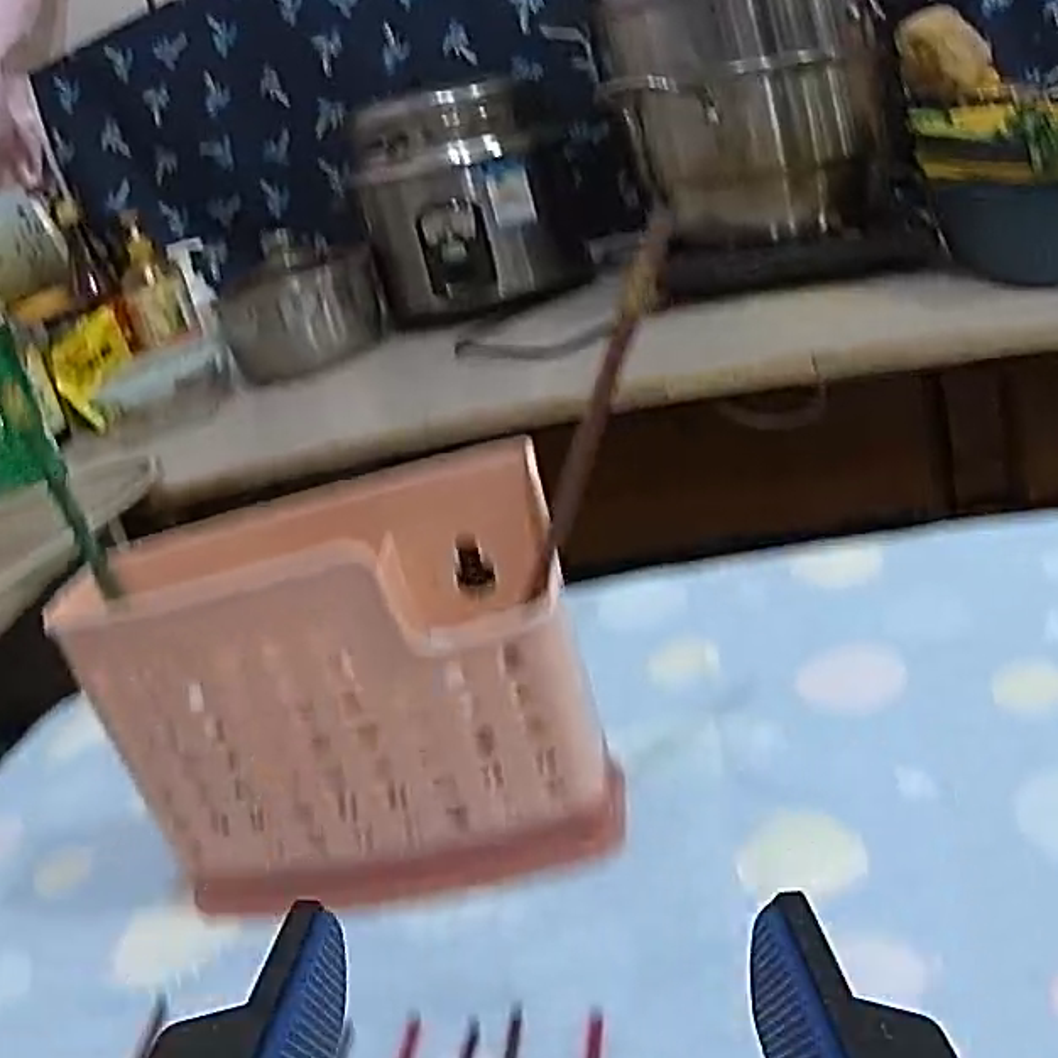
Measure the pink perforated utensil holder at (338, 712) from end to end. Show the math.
Real size ≈ 15.9 cm
Edges: (279, 501), (386, 899)
Size in pixels = sqrt((386 - 279)^2 + (899 - 501)^2) = 412 px
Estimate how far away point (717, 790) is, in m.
0.41
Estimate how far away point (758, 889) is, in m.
0.35
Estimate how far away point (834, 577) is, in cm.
52.4
